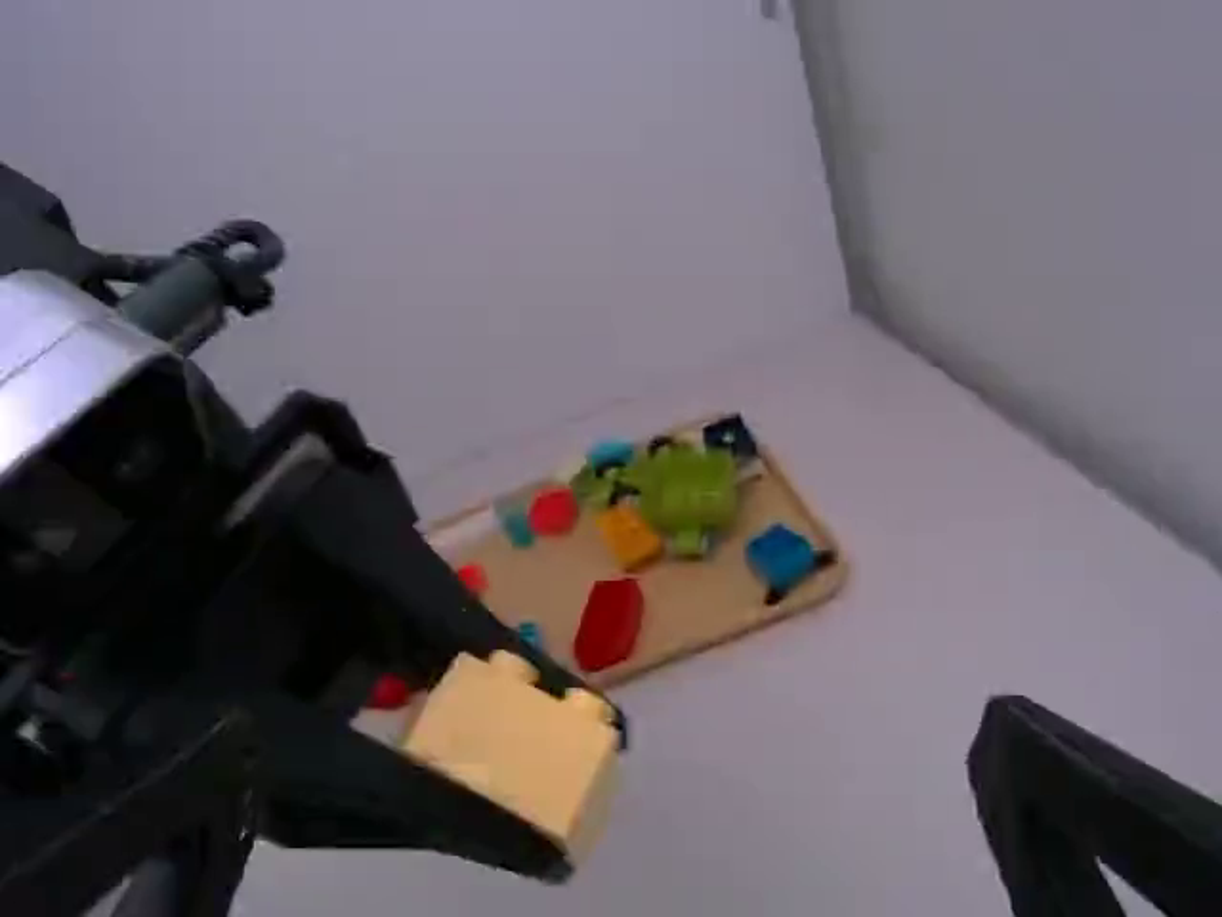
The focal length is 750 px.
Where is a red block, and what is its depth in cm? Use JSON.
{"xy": [611, 627], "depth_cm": 47.8}
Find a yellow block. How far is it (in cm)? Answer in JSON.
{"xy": [510, 746], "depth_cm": 12.9}
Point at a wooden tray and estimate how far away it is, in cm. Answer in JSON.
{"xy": [715, 602], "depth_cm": 49.7}
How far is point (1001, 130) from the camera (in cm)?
48.2
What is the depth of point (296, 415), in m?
0.176
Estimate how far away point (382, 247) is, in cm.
71.2
